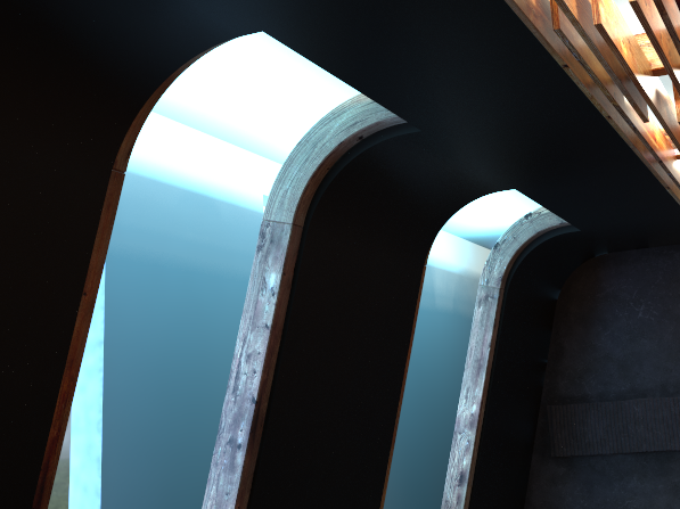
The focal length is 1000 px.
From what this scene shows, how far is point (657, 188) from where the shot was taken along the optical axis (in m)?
6.33

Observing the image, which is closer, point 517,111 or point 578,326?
point 517,111

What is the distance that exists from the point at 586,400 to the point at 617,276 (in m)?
1.16

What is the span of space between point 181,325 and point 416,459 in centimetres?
359

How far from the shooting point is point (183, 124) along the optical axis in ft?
20.6

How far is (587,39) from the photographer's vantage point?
333 centimetres

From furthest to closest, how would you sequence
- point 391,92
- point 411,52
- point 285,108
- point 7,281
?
1. point 285,108
2. point 391,92
3. point 411,52
4. point 7,281

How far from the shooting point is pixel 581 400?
29.8 feet

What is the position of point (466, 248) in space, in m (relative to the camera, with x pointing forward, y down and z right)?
(10.89, -0.06, 1.38)

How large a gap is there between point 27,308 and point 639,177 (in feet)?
12.7

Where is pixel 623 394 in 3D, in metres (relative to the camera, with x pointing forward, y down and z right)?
(8.92, 1.25, 2.53)

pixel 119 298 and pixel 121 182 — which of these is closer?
pixel 121 182

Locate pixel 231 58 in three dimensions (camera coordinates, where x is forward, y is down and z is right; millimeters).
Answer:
(5187, -1020, -564)

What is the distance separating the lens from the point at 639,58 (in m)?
3.92

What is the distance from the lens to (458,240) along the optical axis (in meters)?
10.7

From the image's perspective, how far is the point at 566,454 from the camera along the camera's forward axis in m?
9.07

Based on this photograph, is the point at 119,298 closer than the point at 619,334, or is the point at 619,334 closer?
the point at 119,298

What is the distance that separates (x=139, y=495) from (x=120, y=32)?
3042 mm

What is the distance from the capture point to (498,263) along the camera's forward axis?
7874 millimetres

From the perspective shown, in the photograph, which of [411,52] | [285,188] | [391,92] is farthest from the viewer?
[285,188]

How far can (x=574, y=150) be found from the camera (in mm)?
5295

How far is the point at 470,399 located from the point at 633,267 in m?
2.26

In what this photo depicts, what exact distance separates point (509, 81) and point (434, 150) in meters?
1.09
